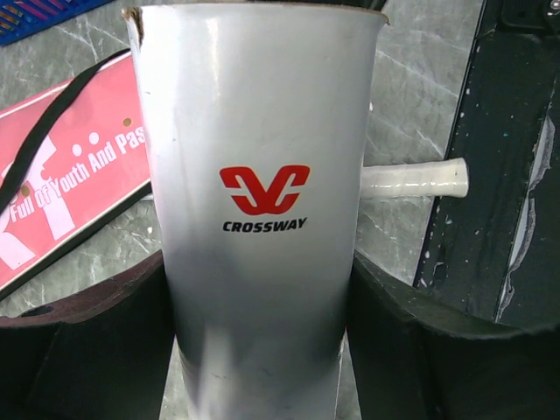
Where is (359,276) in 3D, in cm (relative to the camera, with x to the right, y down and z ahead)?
(2.6, 2.1, 11.1)

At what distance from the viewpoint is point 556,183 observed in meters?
0.261

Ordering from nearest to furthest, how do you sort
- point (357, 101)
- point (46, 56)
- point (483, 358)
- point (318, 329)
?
1. point (483, 358)
2. point (357, 101)
3. point (318, 329)
4. point (46, 56)

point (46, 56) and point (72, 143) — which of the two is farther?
point (46, 56)

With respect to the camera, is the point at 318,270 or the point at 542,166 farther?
the point at 542,166

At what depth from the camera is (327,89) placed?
0.238 ft

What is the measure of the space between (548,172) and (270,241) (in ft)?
0.920

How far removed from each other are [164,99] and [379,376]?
0.087 m

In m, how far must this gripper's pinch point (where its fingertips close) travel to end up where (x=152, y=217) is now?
0.236

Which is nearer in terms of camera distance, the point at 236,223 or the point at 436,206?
the point at 236,223

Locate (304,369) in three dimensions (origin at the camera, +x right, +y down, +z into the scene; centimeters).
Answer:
(0.8, 5.0, 10.8)

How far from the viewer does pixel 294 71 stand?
68 millimetres

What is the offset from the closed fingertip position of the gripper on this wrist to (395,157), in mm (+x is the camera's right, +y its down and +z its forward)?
(108, -66, 148)

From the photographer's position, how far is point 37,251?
35.3 centimetres

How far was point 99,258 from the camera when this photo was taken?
36.1 cm

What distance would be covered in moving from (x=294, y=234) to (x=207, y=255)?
2.3cm

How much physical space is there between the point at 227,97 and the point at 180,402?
1.100ft

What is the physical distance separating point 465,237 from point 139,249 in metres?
0.303

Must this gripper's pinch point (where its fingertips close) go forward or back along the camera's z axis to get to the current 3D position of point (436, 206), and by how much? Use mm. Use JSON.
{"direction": "forward", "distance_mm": 136}

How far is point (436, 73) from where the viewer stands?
0.971 ft

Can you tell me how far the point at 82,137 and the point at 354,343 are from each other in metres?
0.330

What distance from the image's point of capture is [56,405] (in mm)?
65

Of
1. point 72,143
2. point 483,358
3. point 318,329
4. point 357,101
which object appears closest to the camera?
point 483,358

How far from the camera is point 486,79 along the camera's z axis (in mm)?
284

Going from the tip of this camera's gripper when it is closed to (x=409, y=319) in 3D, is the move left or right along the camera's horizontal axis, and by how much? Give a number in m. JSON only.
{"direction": "right", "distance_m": 0.034}

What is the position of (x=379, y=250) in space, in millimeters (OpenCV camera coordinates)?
(86, 33, 293)

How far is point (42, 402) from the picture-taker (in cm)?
6.1
